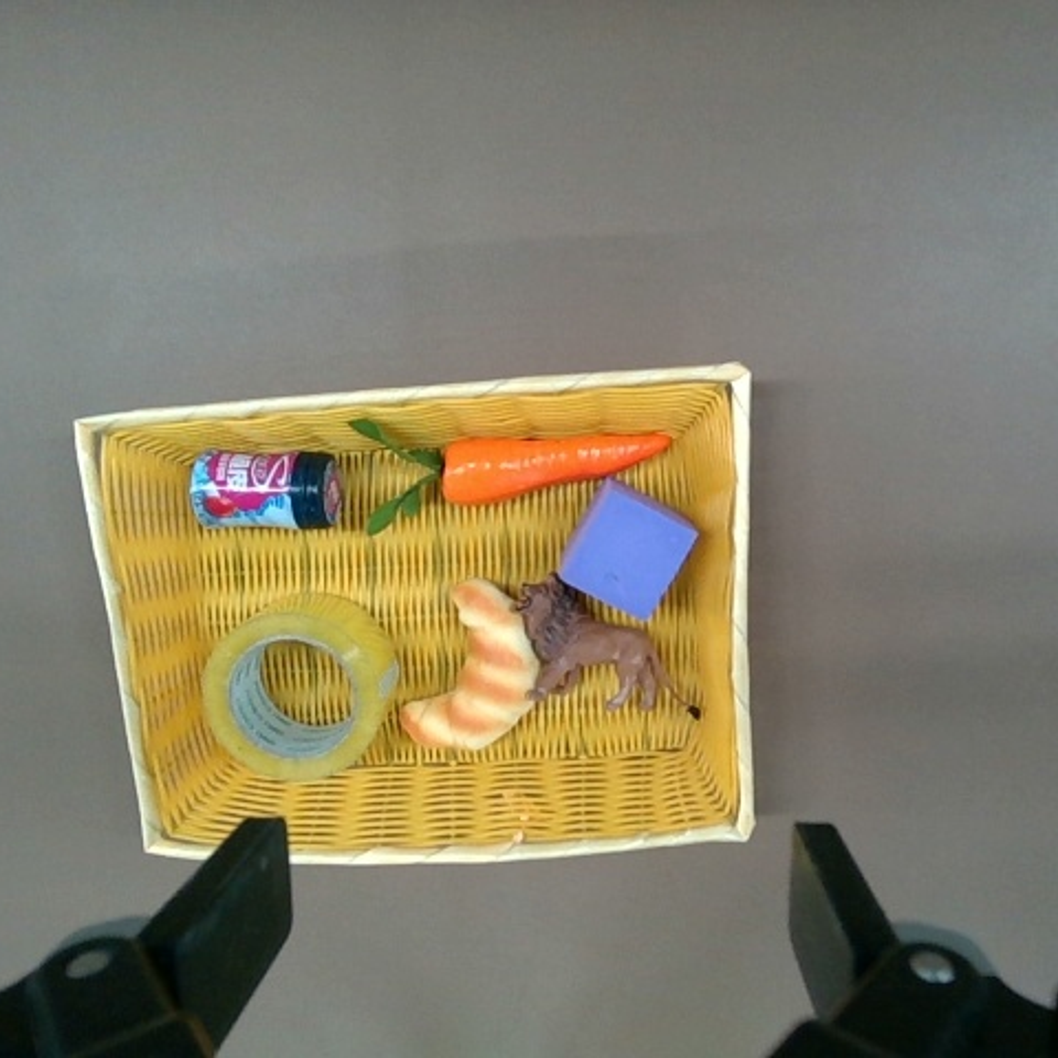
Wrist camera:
> If the arm adds an item to the left end of the row formed by the tape and the croissant, which one does it go next to, the tape or the croissant?
the tape
> If the wrist turned the camera toward the tape, would it be turning left or right?
left
> If a short strip of tape had to go all the way around its width, which is it less likely to reach around, the yellow basket located at (587, 776) or the tape?
the yellow basket
> Two boxes are each made to snugly fit one item, the tape or the yellow basket located at (587, 776). Which box is made for the tape, the bigger box or the smaller box?
the smaller box
